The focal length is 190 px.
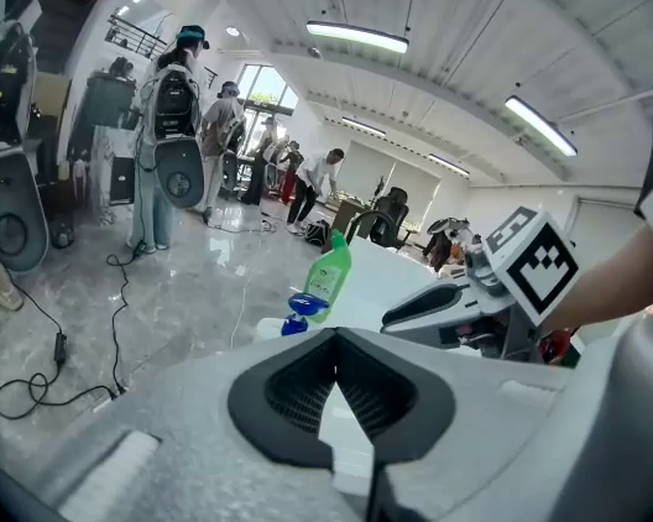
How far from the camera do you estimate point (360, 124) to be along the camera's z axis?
4.079 meters

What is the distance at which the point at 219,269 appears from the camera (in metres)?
1.428

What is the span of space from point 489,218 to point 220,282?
540.4 cm

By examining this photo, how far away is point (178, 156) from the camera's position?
2.972 feet

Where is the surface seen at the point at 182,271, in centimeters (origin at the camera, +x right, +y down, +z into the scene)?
(-105.4, 10.1, 120.5)

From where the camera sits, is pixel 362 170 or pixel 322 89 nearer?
pixel 322 89

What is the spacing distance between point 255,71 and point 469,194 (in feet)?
28.863

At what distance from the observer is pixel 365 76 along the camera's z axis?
91.16 inches

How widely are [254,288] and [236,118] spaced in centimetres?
181.8

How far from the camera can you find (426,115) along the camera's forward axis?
279.1 centimetres

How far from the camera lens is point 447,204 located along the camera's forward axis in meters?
4.585

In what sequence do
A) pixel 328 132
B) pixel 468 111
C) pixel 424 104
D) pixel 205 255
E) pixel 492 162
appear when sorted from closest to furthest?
pixel 205 255, pixel 468 111, pixel 424 104, pixel 492 162, pixel 328 132

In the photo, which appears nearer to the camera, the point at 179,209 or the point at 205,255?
the point at 205,255

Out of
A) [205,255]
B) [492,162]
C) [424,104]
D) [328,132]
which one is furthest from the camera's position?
[328,132]

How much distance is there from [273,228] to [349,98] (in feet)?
11.982

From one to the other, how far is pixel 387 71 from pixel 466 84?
1186 mm

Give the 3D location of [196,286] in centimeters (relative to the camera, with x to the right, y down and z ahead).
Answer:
(-89.2, 19.2, 115.9)

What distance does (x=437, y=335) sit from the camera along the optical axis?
0.465ft

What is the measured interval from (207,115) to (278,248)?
1714mm

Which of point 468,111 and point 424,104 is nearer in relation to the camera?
point 468,111

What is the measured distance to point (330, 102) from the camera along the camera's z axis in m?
3.745

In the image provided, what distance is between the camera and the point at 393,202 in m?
2.533

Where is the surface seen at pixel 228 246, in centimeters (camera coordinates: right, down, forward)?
(-98.2, -12.5, 176.3)
